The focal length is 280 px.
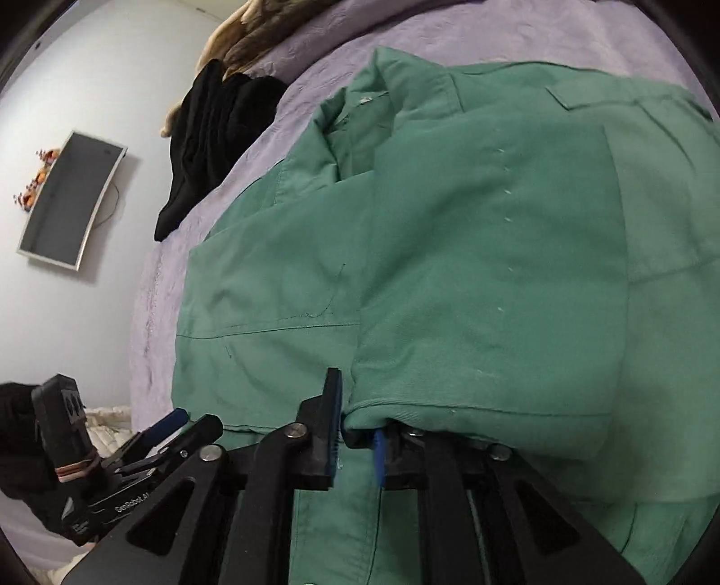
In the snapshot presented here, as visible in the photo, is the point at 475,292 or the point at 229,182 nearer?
the point at 475,292

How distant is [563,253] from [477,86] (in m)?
0.11

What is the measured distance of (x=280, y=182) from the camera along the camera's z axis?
21.6 cm

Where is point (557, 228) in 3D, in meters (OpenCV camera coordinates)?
(0.074, -0.029, 0.078)

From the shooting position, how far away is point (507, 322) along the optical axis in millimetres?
85

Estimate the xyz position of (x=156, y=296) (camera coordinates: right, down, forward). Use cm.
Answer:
(-41.7, -2.2, 48.2)

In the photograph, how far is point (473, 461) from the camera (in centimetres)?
7.0

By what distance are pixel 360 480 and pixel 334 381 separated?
61mm

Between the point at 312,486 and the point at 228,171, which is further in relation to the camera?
the point at 228,171

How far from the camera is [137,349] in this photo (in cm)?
56.8

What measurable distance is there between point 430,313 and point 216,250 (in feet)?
0.80

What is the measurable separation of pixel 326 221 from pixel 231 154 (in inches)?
10.44

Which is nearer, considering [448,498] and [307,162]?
[448,498]

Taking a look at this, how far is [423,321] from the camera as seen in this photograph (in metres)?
0.10

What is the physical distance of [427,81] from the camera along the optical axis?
0.13m

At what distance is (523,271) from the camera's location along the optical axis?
87 millimetres

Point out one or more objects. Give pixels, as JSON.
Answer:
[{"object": "wall screen", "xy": [72, 202]}]

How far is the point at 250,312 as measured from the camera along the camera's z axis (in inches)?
8.23
